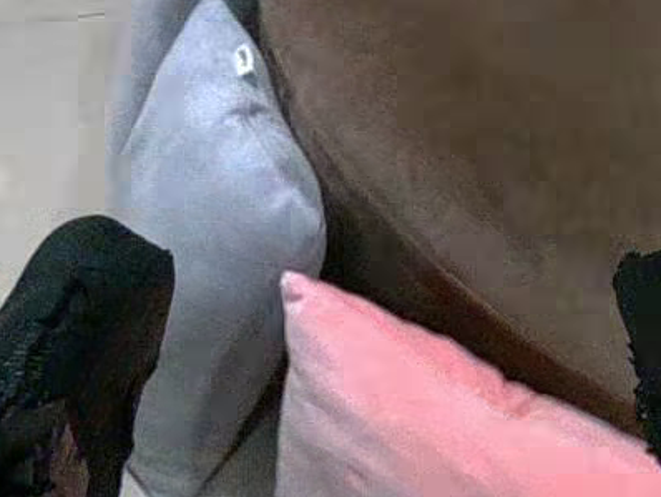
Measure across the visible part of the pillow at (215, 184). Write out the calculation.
Real size ≈ 36.9 cm
Opposite edges: (201, 1), (235, 440)
Apparent size = √((235 − 201)² + (440 − 1)²) = 440 px
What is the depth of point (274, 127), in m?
0.47
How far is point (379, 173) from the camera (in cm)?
42.6
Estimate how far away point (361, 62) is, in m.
0.48
